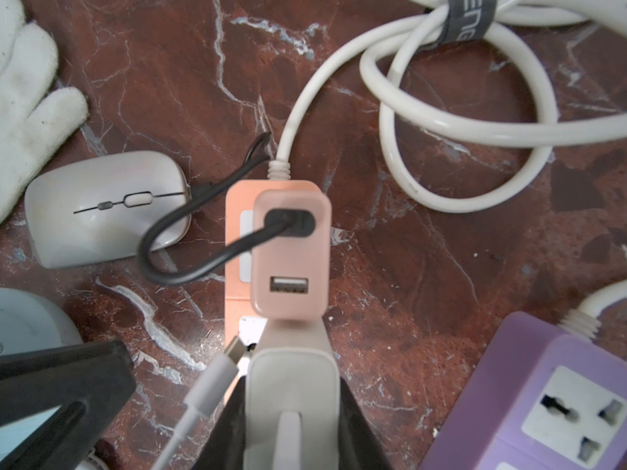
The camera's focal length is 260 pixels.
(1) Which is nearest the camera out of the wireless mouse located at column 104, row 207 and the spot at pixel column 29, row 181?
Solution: wireless mouse located at column 104, row 207
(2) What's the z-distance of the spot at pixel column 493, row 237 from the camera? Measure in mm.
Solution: 159
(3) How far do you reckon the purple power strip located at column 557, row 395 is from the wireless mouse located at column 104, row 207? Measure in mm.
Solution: 242
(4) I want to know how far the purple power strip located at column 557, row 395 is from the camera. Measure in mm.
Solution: 131
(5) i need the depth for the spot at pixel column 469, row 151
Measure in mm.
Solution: 158
